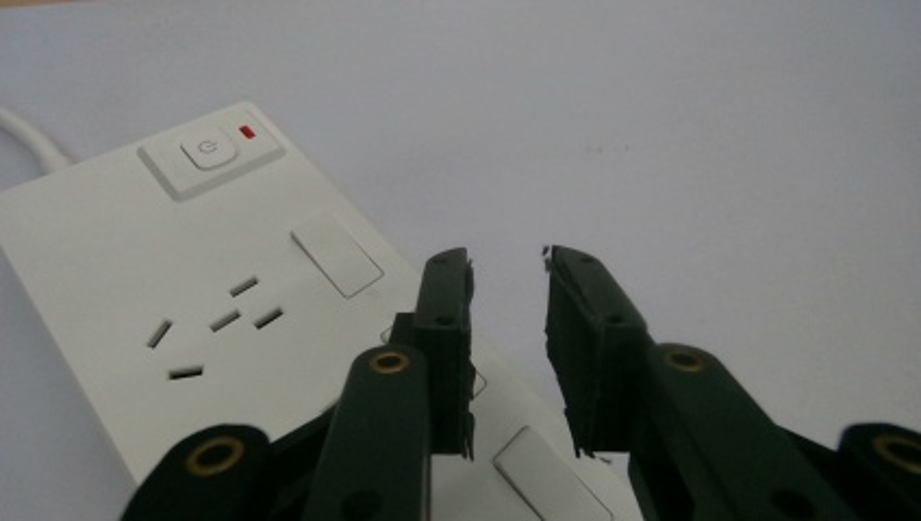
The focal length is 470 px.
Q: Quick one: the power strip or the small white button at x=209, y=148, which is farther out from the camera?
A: The small white button.
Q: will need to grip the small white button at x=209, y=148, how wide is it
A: Around 13 millimeters.
